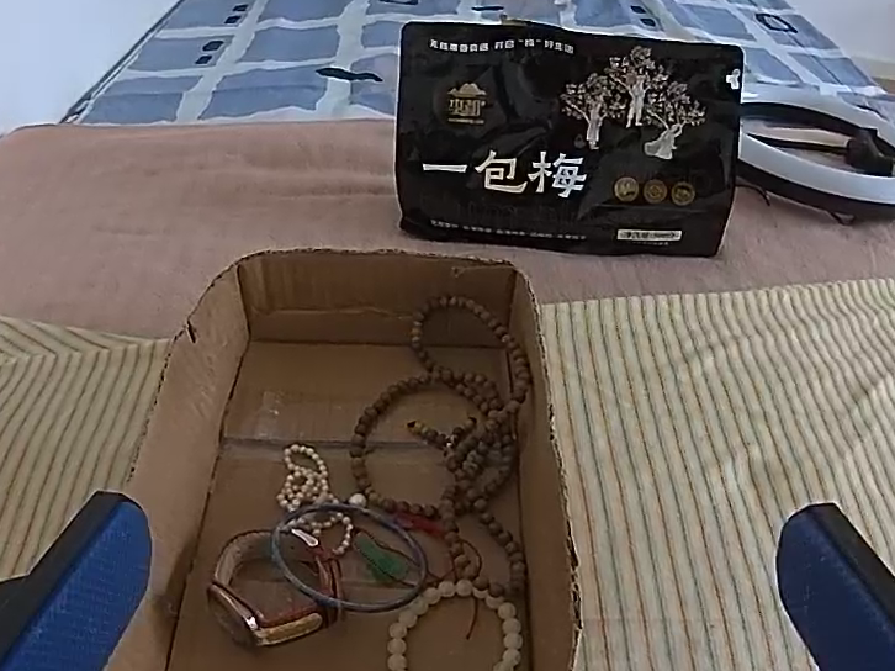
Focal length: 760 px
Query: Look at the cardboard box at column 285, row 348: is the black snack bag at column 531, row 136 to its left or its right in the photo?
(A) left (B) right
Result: (B) right
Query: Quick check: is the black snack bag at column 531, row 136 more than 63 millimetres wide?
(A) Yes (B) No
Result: (A) Yes
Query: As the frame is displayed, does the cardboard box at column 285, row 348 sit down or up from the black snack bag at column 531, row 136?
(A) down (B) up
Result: (A) down
